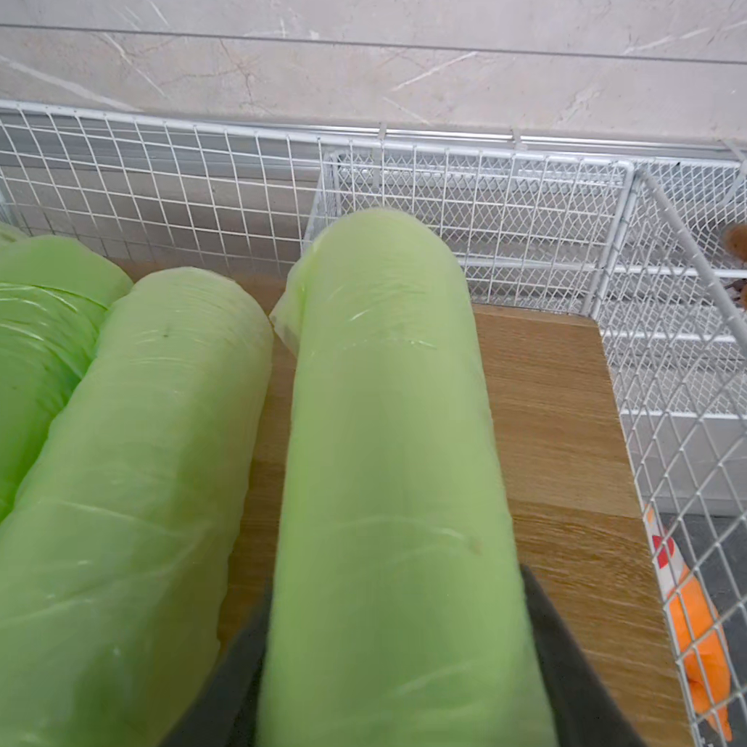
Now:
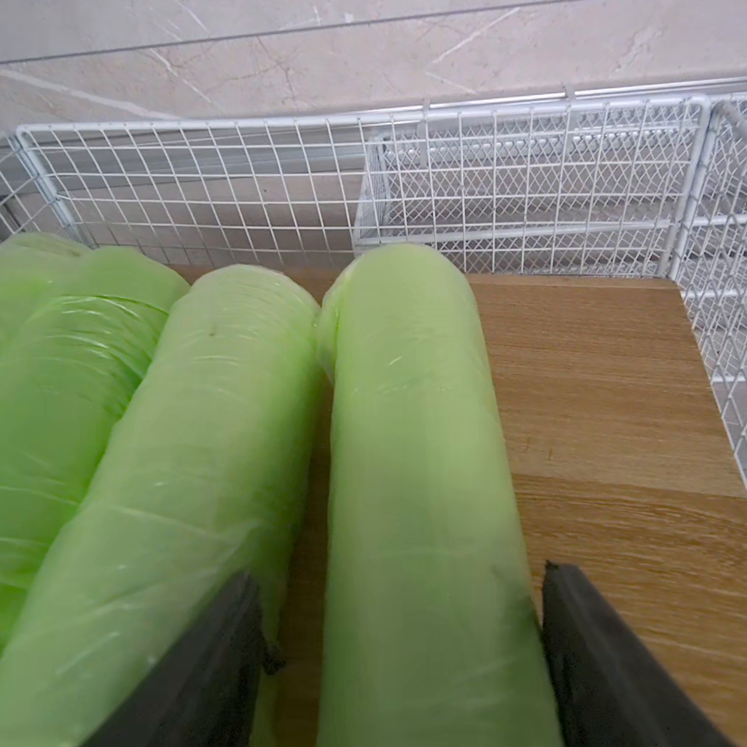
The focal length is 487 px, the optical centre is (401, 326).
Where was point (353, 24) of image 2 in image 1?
[318, 42]
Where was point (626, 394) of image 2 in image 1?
[547, 420]
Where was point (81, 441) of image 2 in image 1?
[9, 434]
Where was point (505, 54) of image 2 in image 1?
[460, 93]
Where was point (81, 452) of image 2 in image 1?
[8, 446]
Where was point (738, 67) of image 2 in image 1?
[662, 134]
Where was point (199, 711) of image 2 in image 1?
on the gripper
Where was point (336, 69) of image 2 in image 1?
[297, 83]
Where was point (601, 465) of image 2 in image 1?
[520, 484]
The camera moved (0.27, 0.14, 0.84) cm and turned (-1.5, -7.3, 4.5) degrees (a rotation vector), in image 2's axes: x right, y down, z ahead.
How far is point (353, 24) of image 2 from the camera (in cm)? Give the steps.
Match in image 1: (318, 42)
Lens distortion: small, but non-square pixels can throw off triangulation
Depth by eye ≈ 30.3 cm
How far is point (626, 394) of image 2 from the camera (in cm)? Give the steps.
Match in image 1: (547, 420)
Lens distortion: small
Without the rotation = (547, 420) rotated by (1.5, 7.3, -4.5) degrees = (624, 396)
Parallax in x = 624 − 626 = -2 px, too small to triangulate
Depth by eye ≈ 16.9 cm
